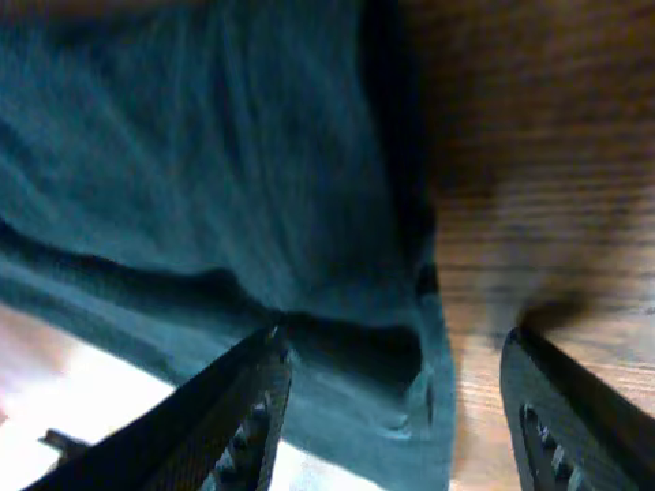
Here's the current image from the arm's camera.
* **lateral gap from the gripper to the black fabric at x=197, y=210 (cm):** left: 4.3
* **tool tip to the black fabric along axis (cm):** 1.9
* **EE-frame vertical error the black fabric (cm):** up: 3.7
